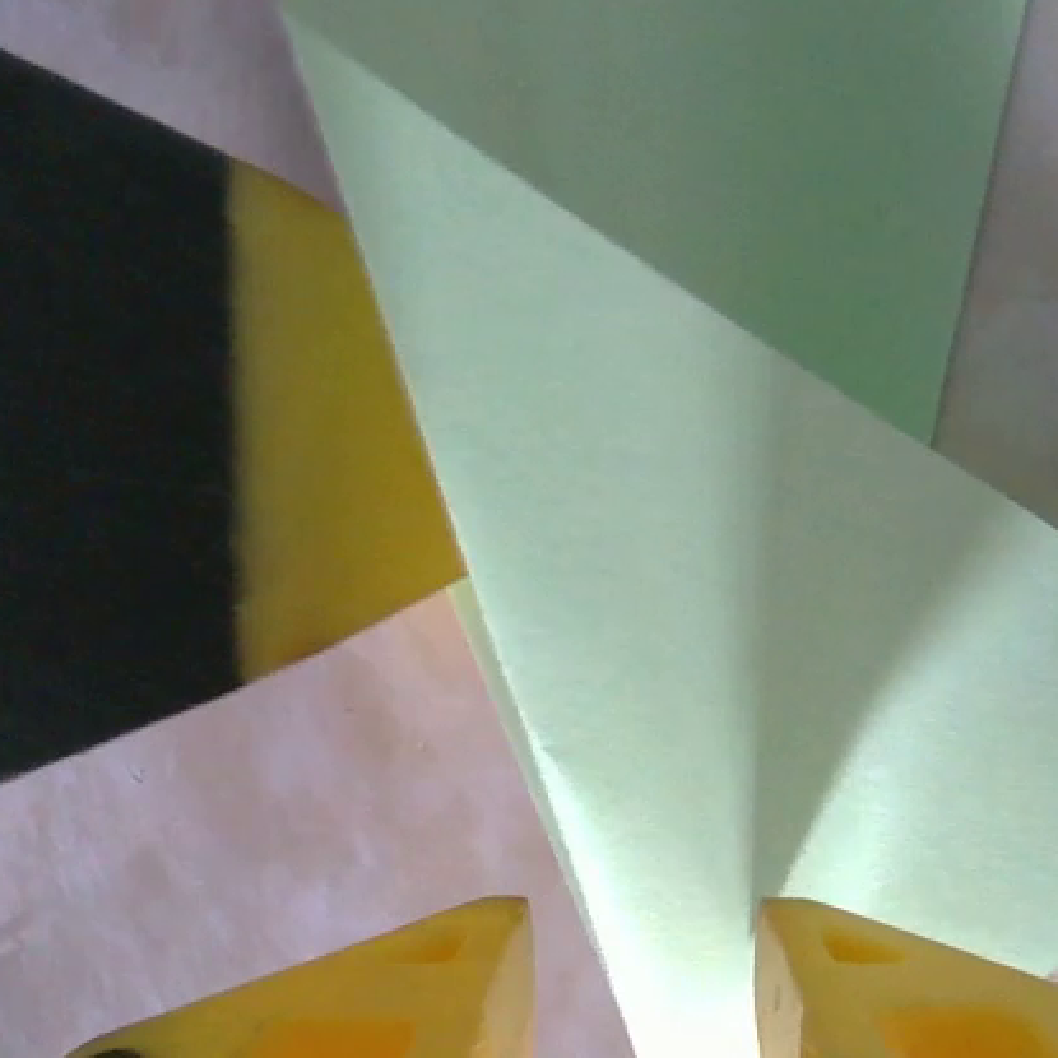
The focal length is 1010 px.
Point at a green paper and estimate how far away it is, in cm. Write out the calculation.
Location: (773, 118)
Endpoints: (355, 58), (983, 194)
Apparent size = sqrt((983 - 355)^2 + (194 - 58)^2) = 643 px
Physical size ≈ 6.6 cm
Depth = focal length * physical size / apparent size = 1010 * 6.6 / 643 = 10.4 cm
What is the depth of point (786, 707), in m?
0.099
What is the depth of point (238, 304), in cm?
6.8
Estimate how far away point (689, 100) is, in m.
0.103
